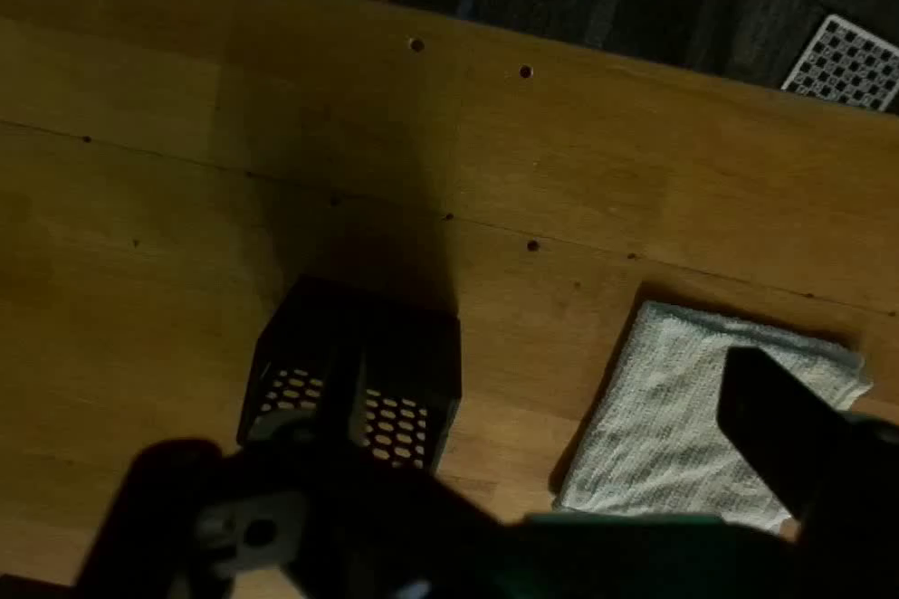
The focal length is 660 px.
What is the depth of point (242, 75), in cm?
49.0
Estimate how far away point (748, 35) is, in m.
1.26
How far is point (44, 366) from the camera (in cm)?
59.1
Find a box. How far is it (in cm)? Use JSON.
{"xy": [405, 337], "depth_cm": 48.7}
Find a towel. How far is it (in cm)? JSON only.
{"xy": [653, 427], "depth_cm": 56.9}
